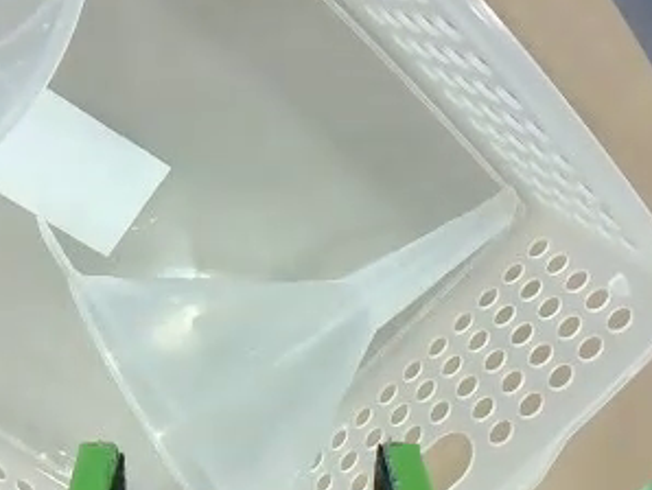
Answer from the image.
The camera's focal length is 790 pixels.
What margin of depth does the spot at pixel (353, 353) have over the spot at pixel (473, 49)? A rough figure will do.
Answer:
9 cm
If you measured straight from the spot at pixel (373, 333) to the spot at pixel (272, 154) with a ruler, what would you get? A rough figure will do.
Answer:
7 cm
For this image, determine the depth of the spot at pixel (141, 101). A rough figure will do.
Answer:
23 cm
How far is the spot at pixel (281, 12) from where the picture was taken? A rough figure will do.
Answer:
22 cm
